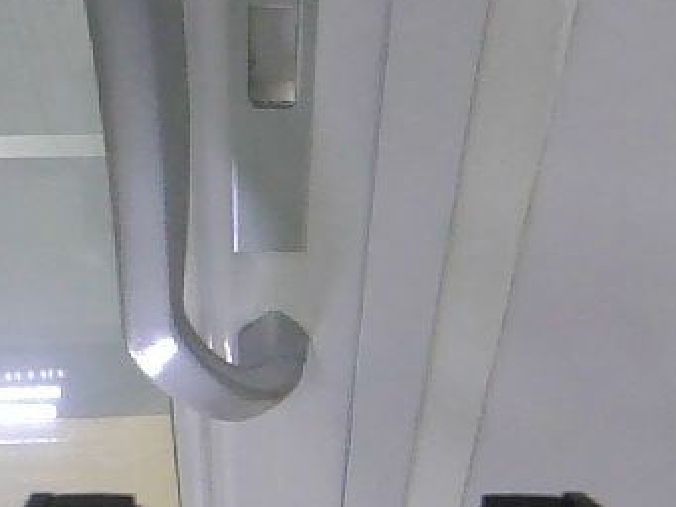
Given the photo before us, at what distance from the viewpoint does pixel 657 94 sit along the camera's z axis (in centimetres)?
34.0

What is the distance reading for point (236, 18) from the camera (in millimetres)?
288

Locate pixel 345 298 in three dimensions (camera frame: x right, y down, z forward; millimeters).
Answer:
(3, 17, 370)

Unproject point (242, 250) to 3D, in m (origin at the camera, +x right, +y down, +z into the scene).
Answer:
(-0.034, -0.001, 0.346)

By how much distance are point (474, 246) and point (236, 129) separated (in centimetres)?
10.8

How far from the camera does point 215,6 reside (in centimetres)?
28.4

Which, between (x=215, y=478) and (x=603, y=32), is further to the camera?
(x=215, y=478)

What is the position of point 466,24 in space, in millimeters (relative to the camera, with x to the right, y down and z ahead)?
(39, -71, 308)

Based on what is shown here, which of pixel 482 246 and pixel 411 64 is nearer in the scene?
pixel 411 64

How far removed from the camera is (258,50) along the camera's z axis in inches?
11.77

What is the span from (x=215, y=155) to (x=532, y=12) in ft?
0.357

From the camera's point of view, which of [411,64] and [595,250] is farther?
[595,250]

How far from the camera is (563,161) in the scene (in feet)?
1.155

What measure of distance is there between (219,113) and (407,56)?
0.061 metres

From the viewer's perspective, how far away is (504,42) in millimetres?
316

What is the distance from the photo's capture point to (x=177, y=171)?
11.14 inches

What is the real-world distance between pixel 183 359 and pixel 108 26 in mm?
112

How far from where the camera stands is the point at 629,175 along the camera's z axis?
361 millimetres

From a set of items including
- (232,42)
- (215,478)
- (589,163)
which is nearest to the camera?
(232,42)

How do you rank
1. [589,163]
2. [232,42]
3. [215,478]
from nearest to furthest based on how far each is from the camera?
[232,42]
[589,163]
[215,478]

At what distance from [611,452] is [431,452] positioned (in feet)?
0.293

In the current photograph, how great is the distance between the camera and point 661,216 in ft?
1.231
